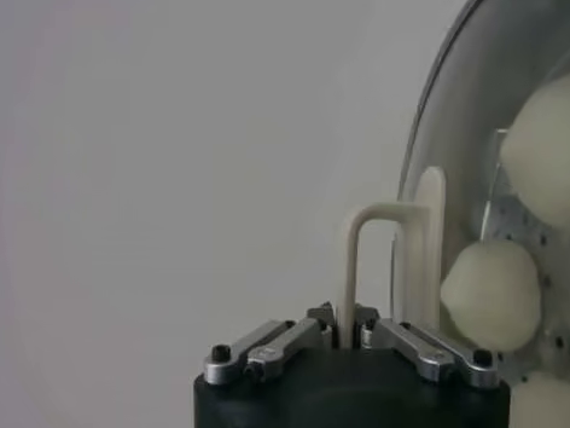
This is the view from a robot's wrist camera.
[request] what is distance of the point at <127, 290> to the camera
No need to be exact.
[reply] 54 centimetres.
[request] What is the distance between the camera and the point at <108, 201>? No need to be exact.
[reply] 53 centimetres.
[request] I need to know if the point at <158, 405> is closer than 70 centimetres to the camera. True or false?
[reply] True.
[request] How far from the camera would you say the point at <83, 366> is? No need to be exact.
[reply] 54 centimetres.
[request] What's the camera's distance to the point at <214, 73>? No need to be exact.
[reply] 51 centimetres.
